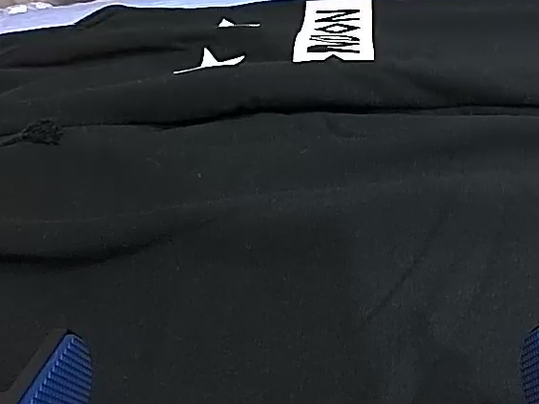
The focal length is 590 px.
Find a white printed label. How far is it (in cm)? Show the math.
Position in the image: (336, 30)
Endpoints: (298, 30), (372, 29)
Span in the image = √((372 − 298)² + (30 − 29)²) = 74 px
True span ≈ 5.1 cm
Depth = focal length × true span ÷ span in the image = 590 × 5.1 ÷ 74 = 40.7 cm
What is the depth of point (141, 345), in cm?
19.4
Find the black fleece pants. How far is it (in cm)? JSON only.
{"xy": [352, 260], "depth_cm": 21.7}
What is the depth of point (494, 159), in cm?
25.4
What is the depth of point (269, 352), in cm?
18.9
